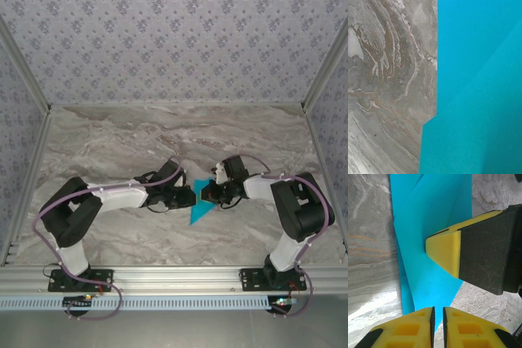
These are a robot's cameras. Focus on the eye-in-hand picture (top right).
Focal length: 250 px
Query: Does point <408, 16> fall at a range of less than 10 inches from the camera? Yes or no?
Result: yes
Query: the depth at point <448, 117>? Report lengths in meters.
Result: approximately 0.099 meters
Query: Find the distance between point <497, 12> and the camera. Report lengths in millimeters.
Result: approximately 73 millimeters
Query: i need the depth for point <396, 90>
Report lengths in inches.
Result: approximately 5.1 inches
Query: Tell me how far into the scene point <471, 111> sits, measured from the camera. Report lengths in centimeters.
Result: approximately 8.9 centimeters
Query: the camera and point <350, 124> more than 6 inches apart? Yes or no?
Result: yes
